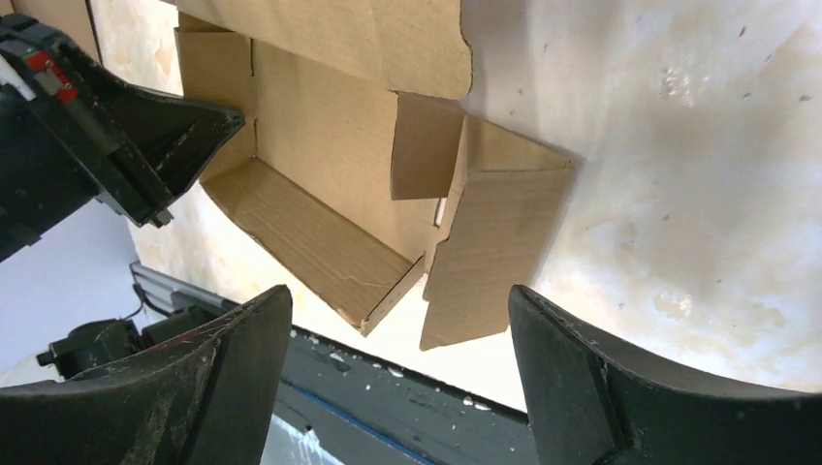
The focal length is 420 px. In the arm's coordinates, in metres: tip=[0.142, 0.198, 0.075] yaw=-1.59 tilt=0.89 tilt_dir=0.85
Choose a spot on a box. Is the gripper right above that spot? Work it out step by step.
Box: at (346, 145)
Where the gripper would land: (424, 281)
Offset right in the image ~ -0.104 m
Offset up in the image ~ 0.036 m
Image right, in the arm's axes = (cos(yaw), sin(yaw)) = (cos(-1.59), sin(-1.59)) = (-0.019, -1.000)
Image up, in the arm's axes = (-sin(yaw), cos(yaw)) = (1.000, -0.019)
Move = offset right * image right + offset up * image up = -0.104 * (-0.019, -1.000) + 0.036 * (1.000, -0.019) = (0.038, 0.103) m
New position = tip + move = (0.142, 0.198) + (0.038, 0.103) = (0.180, 0.301) m
Distance to move = sqrt(0.038**2 + 0.103**2) = 0.110 m
Lined up (within 0.02 m)? 0.110 >= 0.02, so no
